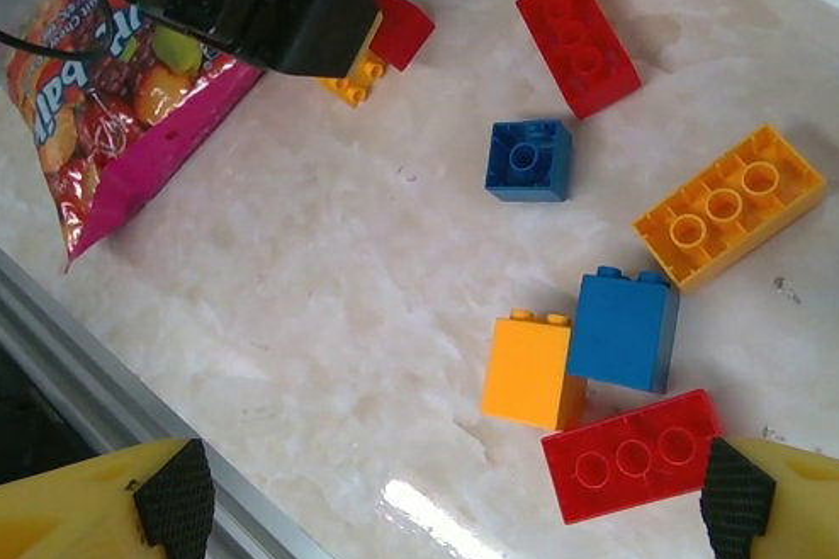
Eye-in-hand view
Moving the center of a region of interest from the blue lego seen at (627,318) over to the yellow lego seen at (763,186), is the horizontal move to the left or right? Right.
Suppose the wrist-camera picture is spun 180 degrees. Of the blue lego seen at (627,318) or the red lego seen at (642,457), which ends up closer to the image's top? The red lego.
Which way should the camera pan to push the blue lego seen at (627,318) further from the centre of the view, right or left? Left.
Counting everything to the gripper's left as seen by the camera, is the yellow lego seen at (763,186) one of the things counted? No.
